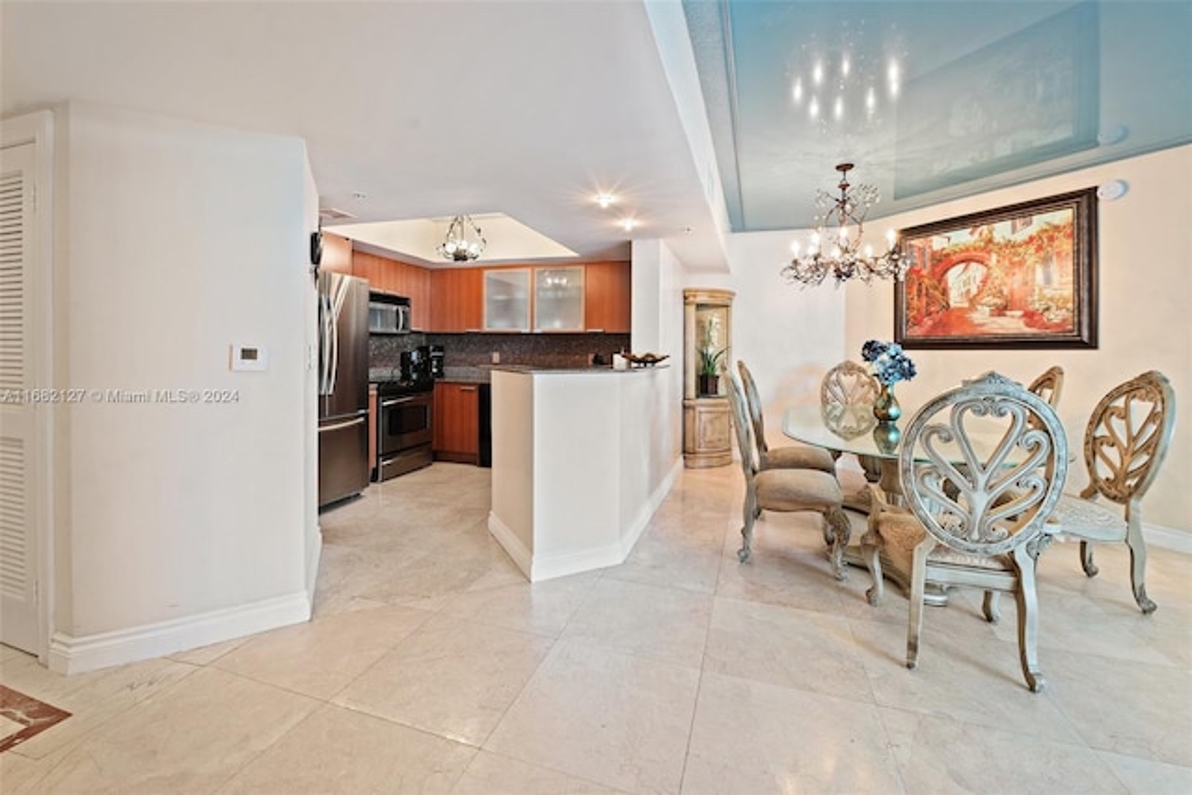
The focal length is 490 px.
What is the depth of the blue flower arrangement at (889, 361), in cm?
287.3
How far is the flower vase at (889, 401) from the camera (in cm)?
290.8
